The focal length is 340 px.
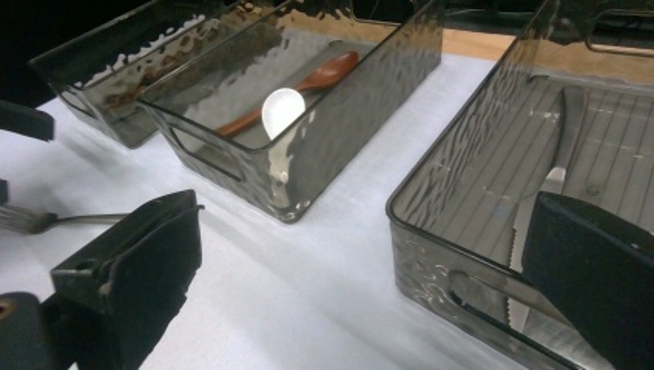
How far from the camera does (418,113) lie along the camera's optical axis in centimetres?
31.0

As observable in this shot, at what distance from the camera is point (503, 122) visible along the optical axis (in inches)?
10.88

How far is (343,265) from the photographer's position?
0.719 feet

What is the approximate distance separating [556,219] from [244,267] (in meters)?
0.196

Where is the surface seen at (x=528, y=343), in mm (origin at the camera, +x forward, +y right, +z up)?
(142, 86, -68)

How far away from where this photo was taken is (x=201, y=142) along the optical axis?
29.8 cm

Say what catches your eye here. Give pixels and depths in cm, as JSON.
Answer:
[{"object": "knife", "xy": [569, 141], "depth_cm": 25.1}]

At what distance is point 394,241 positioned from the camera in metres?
0.159

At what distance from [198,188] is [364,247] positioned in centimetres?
16.0

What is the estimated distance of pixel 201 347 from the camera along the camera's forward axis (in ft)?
0.656

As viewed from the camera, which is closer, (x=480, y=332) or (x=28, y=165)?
(x=480, y=332)

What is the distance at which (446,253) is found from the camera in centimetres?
13.4

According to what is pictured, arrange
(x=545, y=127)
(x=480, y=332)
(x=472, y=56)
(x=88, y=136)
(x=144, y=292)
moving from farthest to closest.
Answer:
(x=88, y=136), (x=472, y=56), (x=545, y=127), (x=480, y=332), (x=144, y=292)

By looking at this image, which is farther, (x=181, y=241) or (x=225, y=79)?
(x=225, y=79)

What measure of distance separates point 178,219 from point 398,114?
0.269 meters

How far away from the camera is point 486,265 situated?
123 millimetres

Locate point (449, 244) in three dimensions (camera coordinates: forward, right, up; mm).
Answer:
(131, 48, -24)

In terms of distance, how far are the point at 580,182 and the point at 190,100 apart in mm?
319
